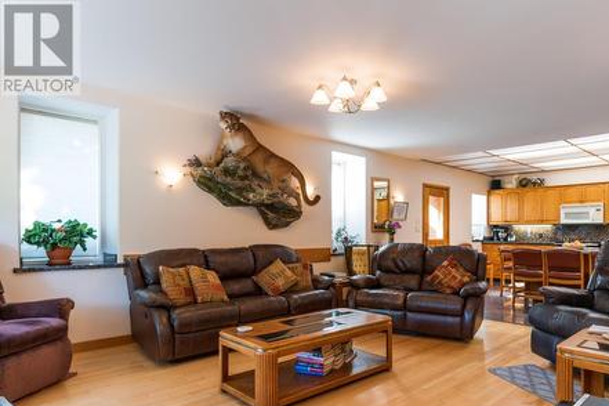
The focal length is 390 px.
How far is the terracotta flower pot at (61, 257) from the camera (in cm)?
359.4
